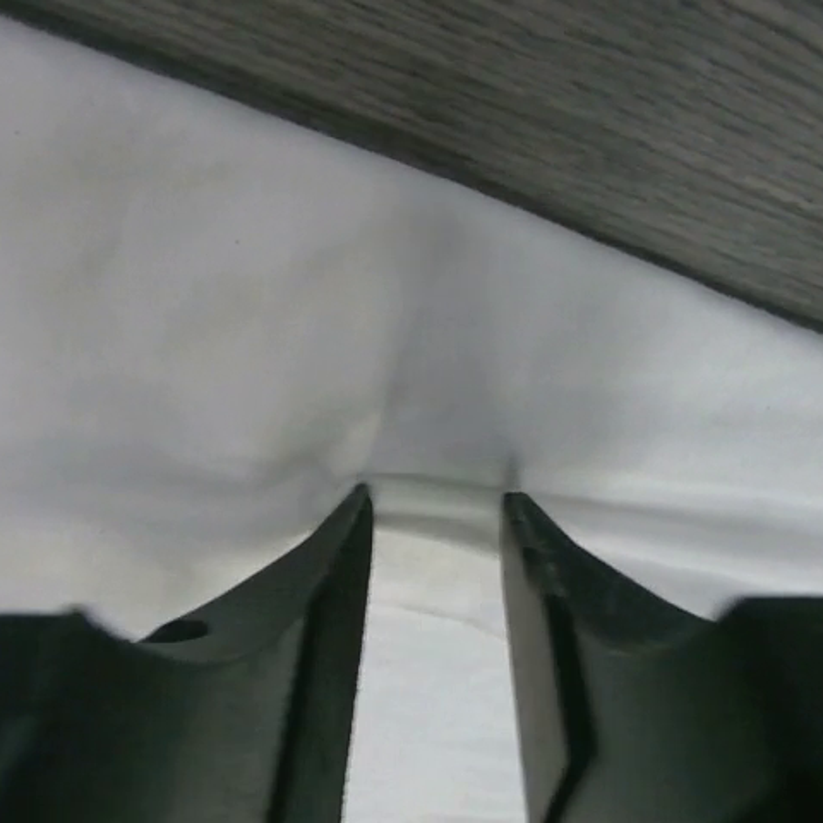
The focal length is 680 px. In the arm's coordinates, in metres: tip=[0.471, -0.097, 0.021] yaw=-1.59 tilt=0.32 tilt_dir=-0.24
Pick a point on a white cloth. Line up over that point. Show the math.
White cloth: pixel (192, 316)
Spot straight below the gripper: (440, 495)
Error right in the image ~ -0.046 m
Error up in the image ~ 0.044 m
Image right, in the arm's axes = (cos(yaw), sin(yaw)) = (cos(-1.59), sin(-1.59)) = (-0.019, -1.000)
Image up, in the arm's axes = (-sin(yaw), cos(yaw)) = (1.000, -0.019)
Move = error right * image right + error up * image up = -0.046 * (-0.019, -1.000) + 0.044 * (1.000, -0.019) = (0.045, 0.045) m
New position = tip + move = (0.471, -0.097) + (0.045, 0.045) = (0.516, -0.052) m
Length of the move = sqrt(0.045**2 + 0.045**2) = 0.064 m
Lined up before the move (within 0.02 m)? 0.064 >= 0.02, so no
